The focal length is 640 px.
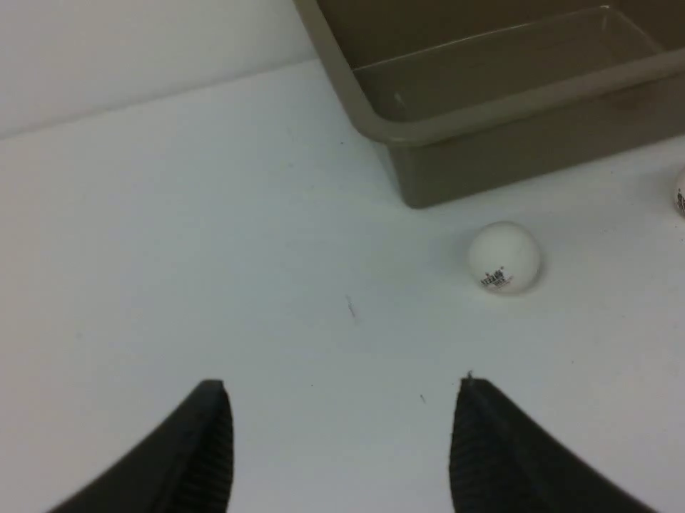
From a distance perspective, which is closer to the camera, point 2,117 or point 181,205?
point 181,205

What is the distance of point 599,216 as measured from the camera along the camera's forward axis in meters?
0.416

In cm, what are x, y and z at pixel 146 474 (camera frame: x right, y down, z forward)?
(-2.5, 2.8, 8.2)

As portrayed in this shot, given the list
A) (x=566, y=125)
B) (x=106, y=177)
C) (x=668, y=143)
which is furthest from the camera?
(x=106, y=177)

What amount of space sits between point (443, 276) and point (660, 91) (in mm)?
164

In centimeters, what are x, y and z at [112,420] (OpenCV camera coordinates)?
(-12.8, 9.1, 35.5)

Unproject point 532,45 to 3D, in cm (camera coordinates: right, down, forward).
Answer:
(15.8, -17.6, 54.4)

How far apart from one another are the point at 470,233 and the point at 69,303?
0.857 feet

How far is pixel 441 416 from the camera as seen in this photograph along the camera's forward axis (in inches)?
13.31

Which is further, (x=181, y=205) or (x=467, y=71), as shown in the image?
(x=467, y=71)

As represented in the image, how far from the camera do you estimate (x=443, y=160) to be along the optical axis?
38.2 cm

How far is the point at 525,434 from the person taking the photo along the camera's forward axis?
9.4cm

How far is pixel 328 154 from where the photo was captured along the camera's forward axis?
480 millimetres

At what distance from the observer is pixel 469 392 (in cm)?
11.0

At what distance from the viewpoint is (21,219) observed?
46.5 cm

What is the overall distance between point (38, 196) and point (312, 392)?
273 millimetres

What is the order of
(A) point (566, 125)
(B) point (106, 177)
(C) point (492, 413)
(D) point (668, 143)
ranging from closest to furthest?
1. (C) point (492, 413)
2. (A) point (566, 125)
3. (D) point (668, 143)
4. (B) point (106, 177)

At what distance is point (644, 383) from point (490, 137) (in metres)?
0.156

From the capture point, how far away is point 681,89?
38.6cm

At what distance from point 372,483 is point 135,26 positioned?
1.249 feet

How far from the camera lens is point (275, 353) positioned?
372 mm

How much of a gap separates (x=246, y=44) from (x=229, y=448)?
47.4cm
